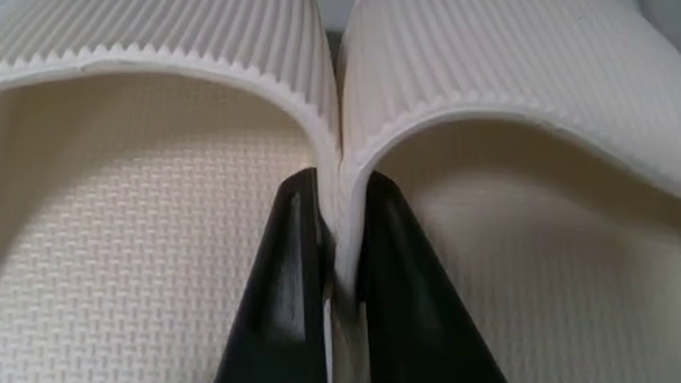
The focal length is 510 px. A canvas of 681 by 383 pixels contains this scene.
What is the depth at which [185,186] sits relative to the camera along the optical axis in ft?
0.73

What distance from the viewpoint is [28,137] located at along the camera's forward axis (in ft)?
0.66

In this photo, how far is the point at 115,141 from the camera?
22.1cm

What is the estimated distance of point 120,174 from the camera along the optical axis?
221mm

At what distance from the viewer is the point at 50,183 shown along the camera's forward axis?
20.6 cm

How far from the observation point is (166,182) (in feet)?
0.73

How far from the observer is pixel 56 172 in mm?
208

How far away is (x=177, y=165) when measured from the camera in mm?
225

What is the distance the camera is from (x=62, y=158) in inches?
8.50
